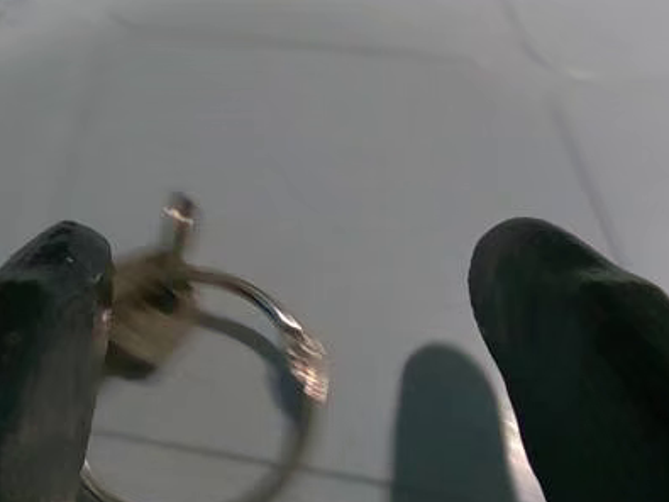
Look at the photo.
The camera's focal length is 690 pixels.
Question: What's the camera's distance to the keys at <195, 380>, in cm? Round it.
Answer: Estimated at 11 centimetres.

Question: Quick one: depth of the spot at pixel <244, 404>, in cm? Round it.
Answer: That's 11 centimetres.

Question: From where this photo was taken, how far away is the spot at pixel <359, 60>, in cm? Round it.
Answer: Maybe 18 centimetres.

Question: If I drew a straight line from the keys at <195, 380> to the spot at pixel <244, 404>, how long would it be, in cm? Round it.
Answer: About 1 centimetre.

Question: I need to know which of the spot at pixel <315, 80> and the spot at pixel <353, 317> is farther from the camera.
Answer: the spot at pixel <315, 80>

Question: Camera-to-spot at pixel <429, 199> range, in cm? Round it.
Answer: It's about 15 centimetres away.

